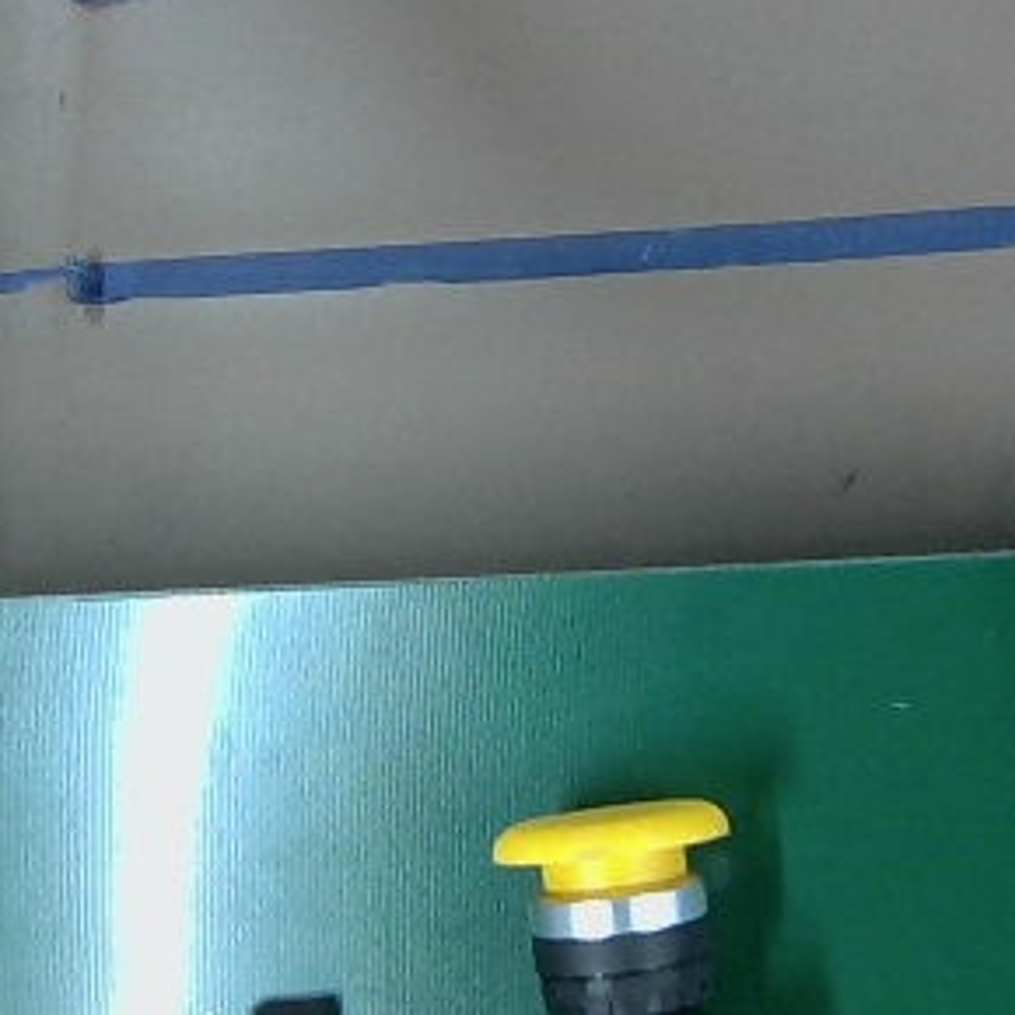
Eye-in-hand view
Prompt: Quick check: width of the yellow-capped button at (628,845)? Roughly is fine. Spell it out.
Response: Fourteen millimetres

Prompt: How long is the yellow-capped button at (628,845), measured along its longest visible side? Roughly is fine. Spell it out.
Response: Thirty-seven millimetres

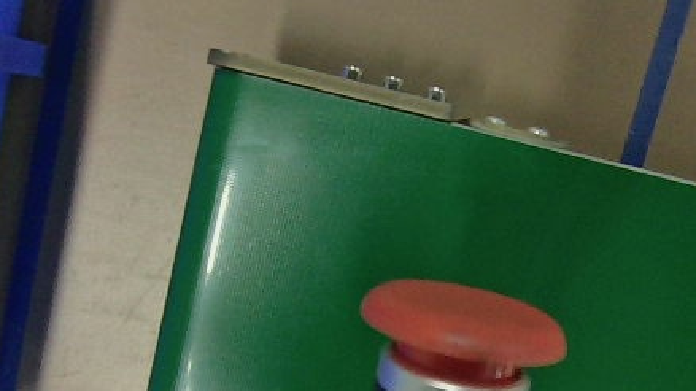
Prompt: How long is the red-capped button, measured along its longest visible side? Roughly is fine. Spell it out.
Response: Forty-five millimetres

